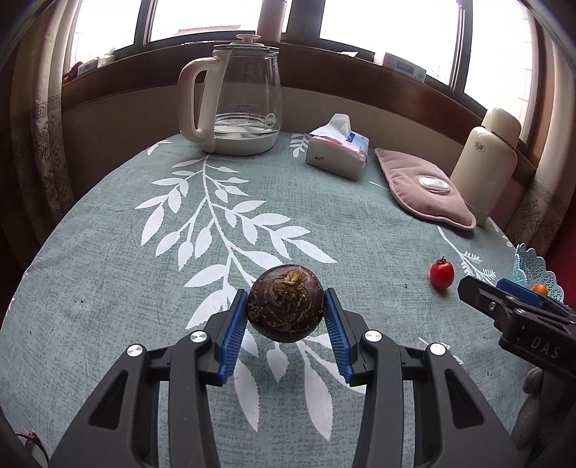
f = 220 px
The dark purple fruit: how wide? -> 4 cm.
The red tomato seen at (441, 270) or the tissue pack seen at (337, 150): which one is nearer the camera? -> The red tomato.
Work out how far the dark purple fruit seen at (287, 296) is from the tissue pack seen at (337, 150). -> 28 cm.
